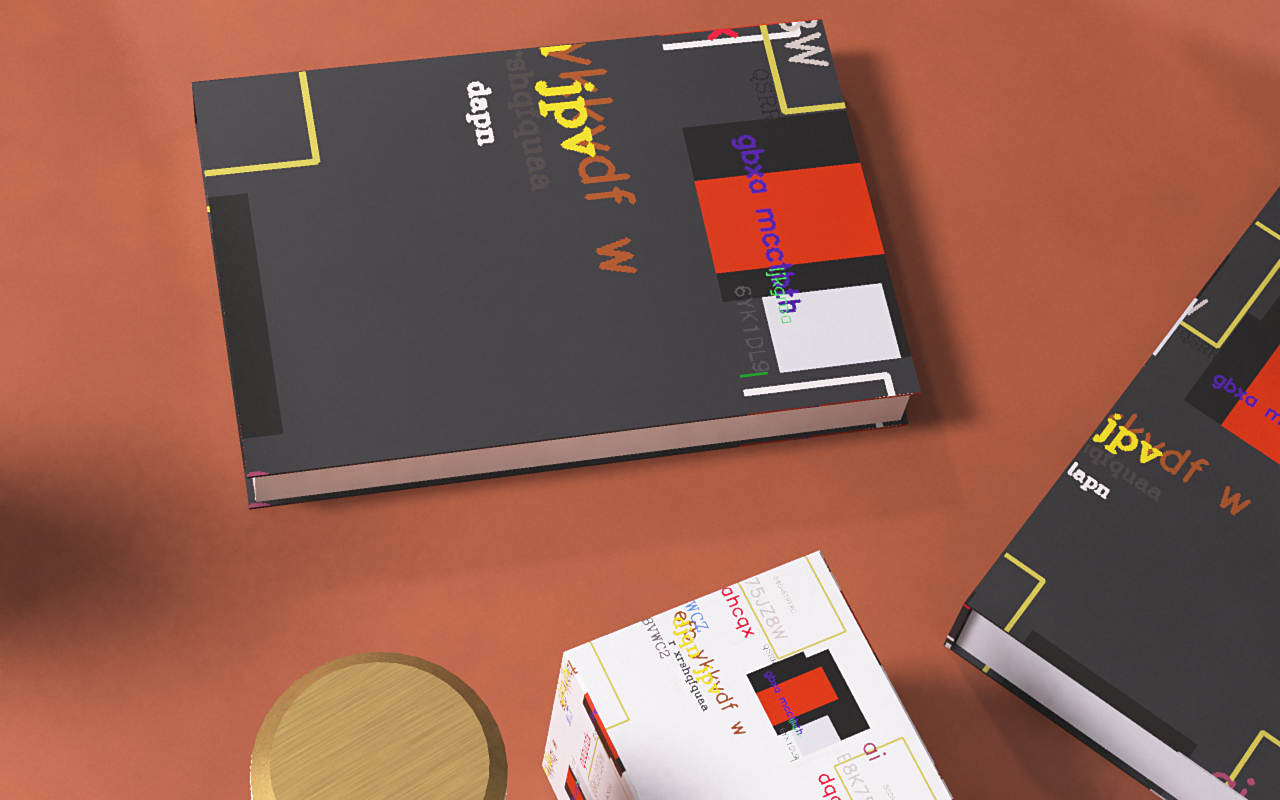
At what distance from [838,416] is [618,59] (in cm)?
12.4

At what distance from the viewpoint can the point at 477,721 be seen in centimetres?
58.1

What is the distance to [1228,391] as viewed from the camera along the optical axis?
75.9cm

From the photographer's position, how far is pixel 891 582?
754 mm

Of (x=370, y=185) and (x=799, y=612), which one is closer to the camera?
(x=799, y=612)

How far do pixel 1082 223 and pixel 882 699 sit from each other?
0.700 ft

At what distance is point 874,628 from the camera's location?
74.7 cm

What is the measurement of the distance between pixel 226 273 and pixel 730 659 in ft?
0.629

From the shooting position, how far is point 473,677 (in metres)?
0.729

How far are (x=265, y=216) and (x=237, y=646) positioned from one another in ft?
0.396

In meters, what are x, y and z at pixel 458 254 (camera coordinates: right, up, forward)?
(-0.050, 0.040, 0.766)

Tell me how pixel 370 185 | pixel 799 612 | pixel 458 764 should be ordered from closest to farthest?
pixel 458 764 → pixel 799 612 → pixel 370 185

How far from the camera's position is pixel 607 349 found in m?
0.756

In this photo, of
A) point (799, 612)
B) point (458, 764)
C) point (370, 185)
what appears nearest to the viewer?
point (458, 764)

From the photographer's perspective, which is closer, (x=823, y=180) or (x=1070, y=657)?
(x=1070, y=657)

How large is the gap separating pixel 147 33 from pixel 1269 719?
1.217ft

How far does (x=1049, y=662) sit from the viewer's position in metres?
0.717

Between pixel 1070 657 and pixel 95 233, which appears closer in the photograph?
pixel 1070 657

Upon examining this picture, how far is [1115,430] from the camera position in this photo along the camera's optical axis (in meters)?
0.750

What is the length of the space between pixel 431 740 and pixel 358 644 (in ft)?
0.511

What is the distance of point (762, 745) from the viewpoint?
25.42 inches

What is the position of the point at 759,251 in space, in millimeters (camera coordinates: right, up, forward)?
(33, 41, 776)

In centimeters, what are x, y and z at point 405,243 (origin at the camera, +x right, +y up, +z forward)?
(-6.4, 4.3, 76.6)
